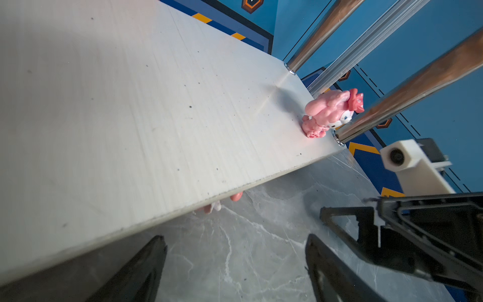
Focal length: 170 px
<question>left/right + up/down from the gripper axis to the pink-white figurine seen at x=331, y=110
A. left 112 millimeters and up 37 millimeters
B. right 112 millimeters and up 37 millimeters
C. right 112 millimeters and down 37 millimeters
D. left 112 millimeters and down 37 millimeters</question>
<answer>B</answer>
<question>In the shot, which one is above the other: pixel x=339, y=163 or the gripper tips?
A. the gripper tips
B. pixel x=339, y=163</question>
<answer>B</answer>
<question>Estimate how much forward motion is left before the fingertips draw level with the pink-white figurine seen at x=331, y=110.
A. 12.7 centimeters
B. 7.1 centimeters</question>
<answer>A</answer>
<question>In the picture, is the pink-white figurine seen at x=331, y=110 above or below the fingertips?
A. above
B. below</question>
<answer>A</answer>
